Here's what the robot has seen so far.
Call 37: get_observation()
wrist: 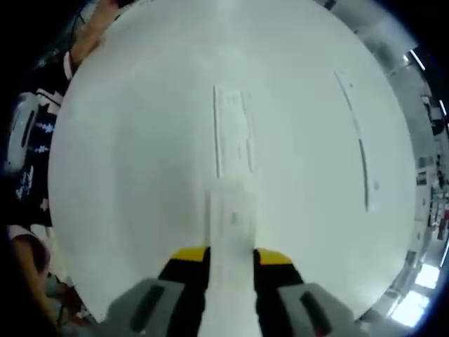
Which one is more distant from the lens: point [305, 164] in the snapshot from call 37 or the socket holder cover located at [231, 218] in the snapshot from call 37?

Point [305, 164] in the snapshot from call 37, it's more distant.

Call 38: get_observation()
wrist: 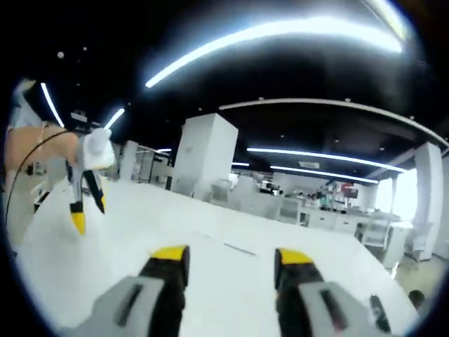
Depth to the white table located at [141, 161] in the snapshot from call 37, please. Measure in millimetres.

Around 131 mm.

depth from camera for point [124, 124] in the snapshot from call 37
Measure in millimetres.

130 mm or so.

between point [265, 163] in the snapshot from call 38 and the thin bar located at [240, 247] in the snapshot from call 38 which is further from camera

That would be point [265, 163] in the snapshot from call 38.

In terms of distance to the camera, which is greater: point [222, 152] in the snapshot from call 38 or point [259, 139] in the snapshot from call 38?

Point [259, 139] in the snapshot from call 38 is farther.

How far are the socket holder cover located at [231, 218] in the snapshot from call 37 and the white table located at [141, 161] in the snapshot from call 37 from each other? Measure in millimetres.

They're about 105 mm apart.

